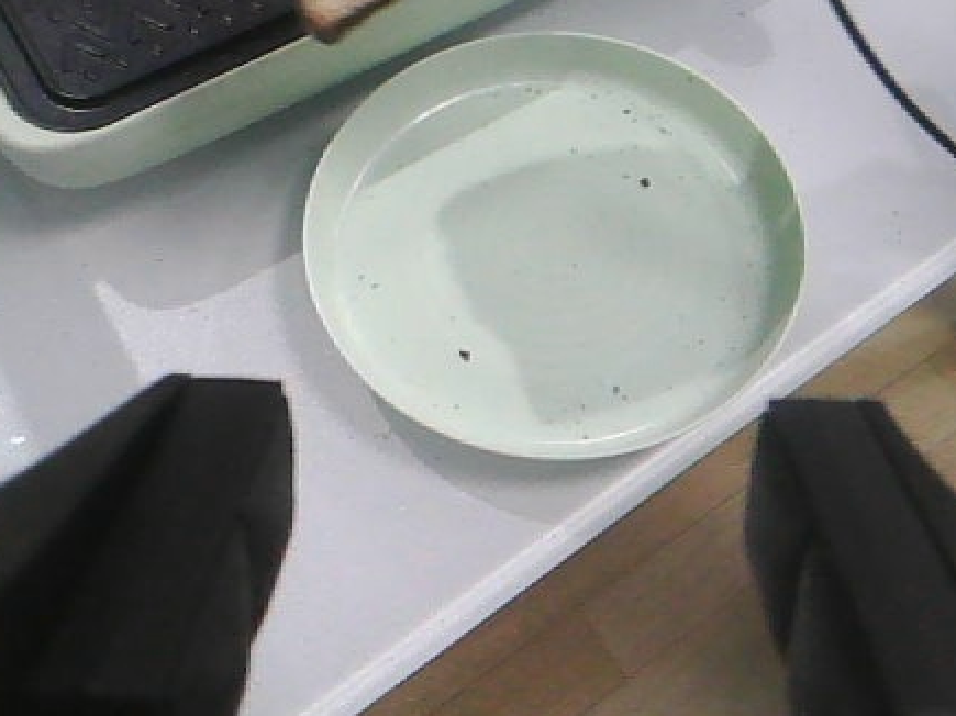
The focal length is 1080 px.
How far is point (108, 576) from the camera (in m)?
0.08
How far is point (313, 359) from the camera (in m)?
0.39
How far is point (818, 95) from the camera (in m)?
0.46
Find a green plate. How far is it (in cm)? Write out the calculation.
Pixel: (554, 240)
Edge pixels: (304, 247), (803, 247)
Span in pixels = 803 − 304 = 499 px
Real span ≈ 18.3 cm
Distance = focal length × real span ÷ span in pixels = 1080 × 18.3 ÷ 499 = 39.6 cm
